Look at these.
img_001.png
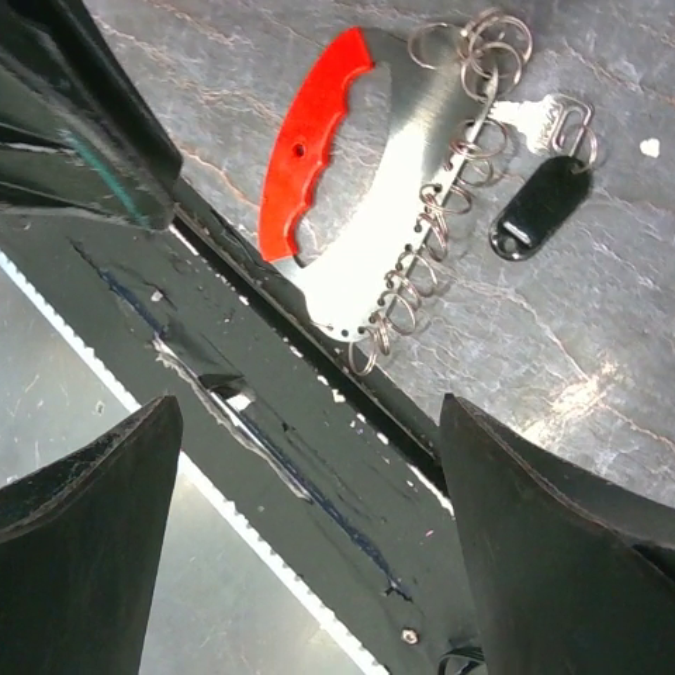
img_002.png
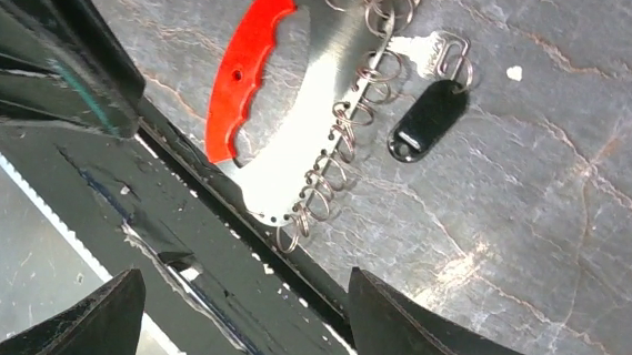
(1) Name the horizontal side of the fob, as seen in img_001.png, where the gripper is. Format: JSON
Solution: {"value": "left"}
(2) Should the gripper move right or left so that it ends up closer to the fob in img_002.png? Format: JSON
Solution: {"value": "right"}
